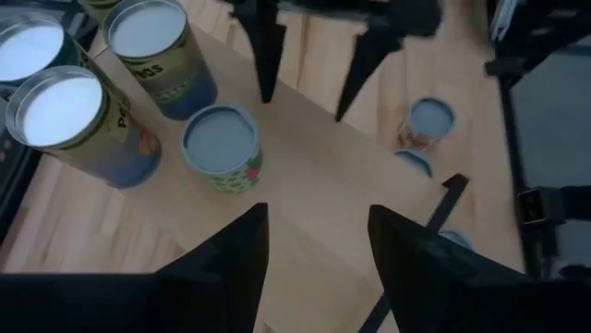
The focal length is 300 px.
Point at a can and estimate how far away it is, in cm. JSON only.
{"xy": [146, 28], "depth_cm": 23.4}
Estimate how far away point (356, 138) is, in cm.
30.6
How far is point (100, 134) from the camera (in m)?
0.216
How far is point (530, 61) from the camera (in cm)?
69.8
